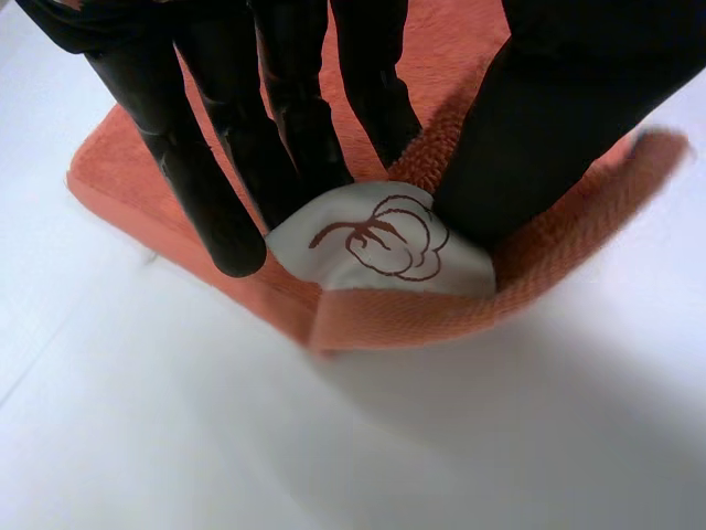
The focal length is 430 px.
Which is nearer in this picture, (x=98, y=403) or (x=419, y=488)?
(x=419, y=488)

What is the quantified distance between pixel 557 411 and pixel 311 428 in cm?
10.4

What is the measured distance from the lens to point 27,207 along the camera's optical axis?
1.009 ft

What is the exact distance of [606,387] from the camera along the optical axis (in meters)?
0.171

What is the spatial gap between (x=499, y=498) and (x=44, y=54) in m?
0.501

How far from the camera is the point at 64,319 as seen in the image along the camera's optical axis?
25.1 centimetres

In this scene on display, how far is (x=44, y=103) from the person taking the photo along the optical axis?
0.364 meters

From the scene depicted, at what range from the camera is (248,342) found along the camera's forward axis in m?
0.216

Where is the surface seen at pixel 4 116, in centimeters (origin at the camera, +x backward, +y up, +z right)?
(-37.0, 13.1, -30.1)

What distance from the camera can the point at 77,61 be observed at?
0.381 m

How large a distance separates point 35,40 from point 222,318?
1.267ft

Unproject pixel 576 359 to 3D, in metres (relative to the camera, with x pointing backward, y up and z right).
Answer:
(-0.177, -0.037, 0.092)

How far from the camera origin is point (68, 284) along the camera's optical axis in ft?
0.864

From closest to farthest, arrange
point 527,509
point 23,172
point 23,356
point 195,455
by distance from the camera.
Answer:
point 527,509 < point 195,455 < point 23,356 < point 23,172

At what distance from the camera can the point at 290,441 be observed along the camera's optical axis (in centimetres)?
19.4

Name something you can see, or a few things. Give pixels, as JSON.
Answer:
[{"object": "white label", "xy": [381, 248]}, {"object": "towel", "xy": [441, 314]}]

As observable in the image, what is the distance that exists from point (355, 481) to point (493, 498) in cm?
5.5
